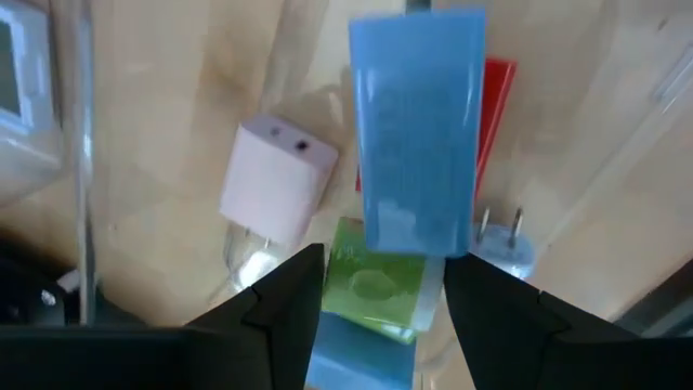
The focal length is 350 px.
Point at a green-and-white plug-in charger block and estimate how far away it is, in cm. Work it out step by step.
Pixel: (383, 286)
Opposite edges: (331, 261), (436, 304)
Size in pixels = sqrt((436 - 331)^2 + (304 - 261)^2) = 113 px
Real size: about 3.3 cm
Distance = focal length * real size / size in pixels = 350 * 3.3 / 113 = 10.2 cm
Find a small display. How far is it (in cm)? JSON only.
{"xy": [13, 96], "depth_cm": 17.8}
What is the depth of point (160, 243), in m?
0.221
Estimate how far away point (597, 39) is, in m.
0.124
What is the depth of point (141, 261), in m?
0.234
